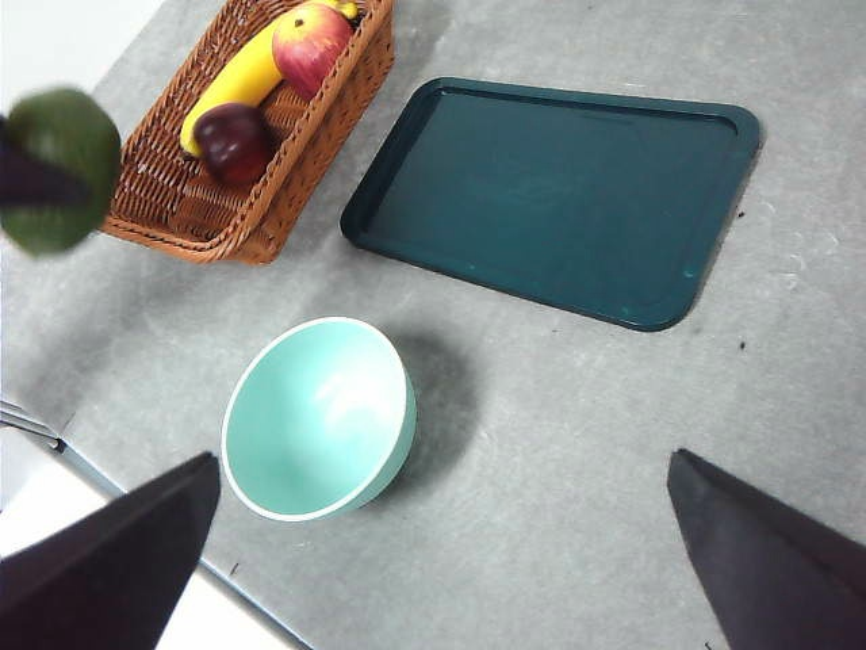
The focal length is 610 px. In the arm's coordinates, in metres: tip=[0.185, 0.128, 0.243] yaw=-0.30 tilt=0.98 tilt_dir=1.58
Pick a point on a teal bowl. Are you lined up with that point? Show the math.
Teal bowl: pixel (320, 413)
Where the gripper would land if it went straight down: (629, 604)
Gap right in the picture ≈ -0.178 m
Gap up in the picture ≈ 0.119 m
Picture right, in the arm's axes = (cos(yaw), sin(yaw)) = (cos(-0.30), sin(-0.30)) = (0.955, -0.296)
Picture up, in the arm's axes = (-sin(yaw), cos(yaw)) = (0.296, 0.955)
Move = gap right · picture right + gap up · picture up = -0.178 · (0.955, -0.296) + 0.119 · (0.296, 0.955) = (-0.135, 0.166) m
Goal = tip + move = (0.185, 0.128) + (-0.135, 0.166) = (0.050, 0.294) m
Distance to move = √((-0.135)² + 0.166²) = 0.214 m
Lined up (within 0.02 m)? 0.214 ≥ 0.02, so no
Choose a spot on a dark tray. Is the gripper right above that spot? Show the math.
Dark tray: pixel (575, 202)
Where the gripper would land if it went straight down: (629, 604)
Gap right in the picture ≈ 0.004 m
Gap up in the picture ≈ 0.242 m
Picture right, in the arm's axes = (cos(yaw), sin(yaw)) = (cos(-0.30), sin(-0.30)) = (0.955, -0.296)
Picture up, in the arm's axes = (-sin(yaw), cos(yaw)) = (0.296, 0.955)
Move = gap right · picture right + gap up · picture up = 0.004 · (0.955, -0.296) + 0.242 · (0.296, 0.955) = (0.075, 0.230) m
Goal = tip + move = (0.185, 0.128) + (0.075, 0.230) = (0.260, 0.358) m
Distance to move = √(0.075² + 0.230²) = 0.242 m
Lined up (within 0.02 m)? 0.242 ≥ 0.02, so no
